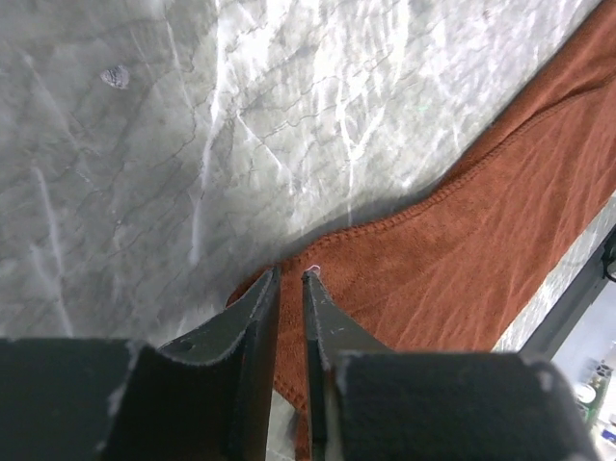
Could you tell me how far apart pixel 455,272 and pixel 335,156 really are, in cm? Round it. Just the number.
14
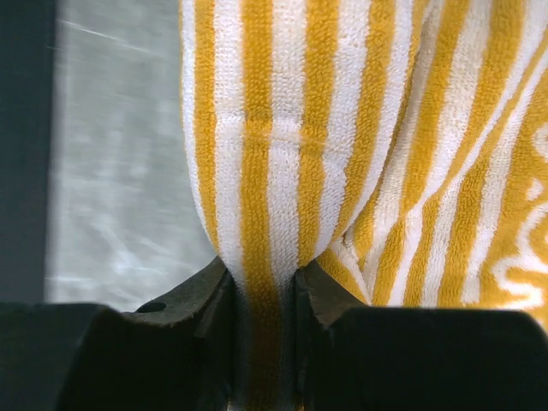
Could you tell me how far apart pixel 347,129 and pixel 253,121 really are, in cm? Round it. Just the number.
3
